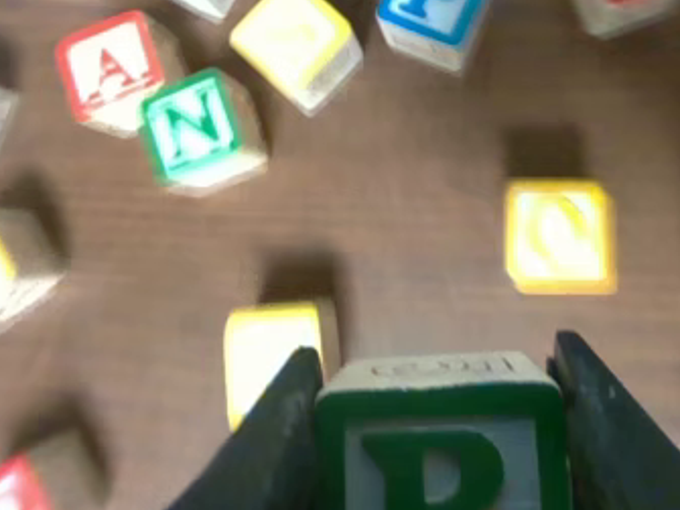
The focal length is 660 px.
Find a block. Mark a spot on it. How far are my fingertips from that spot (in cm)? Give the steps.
Where the fingertips would meet: pixel (420, 401), depth ≈ 9.5 cm
Block: pixel (439, 425), depth ≈ 7.8 cm
Forward = object depth − fingertip depth = 7.8 − 9.5 = -1.7 cm
Right of the fingertips ≈ 0.2 cm
Down from the fingertips ≈ -0.4 cm
Distance = √(forward² + right² + down²) = √((-1.7)² + 0.2² + (-0.4)²) = 1.8 cm
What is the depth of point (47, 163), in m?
0.25
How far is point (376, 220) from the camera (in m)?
0.24
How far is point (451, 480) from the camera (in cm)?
7.6
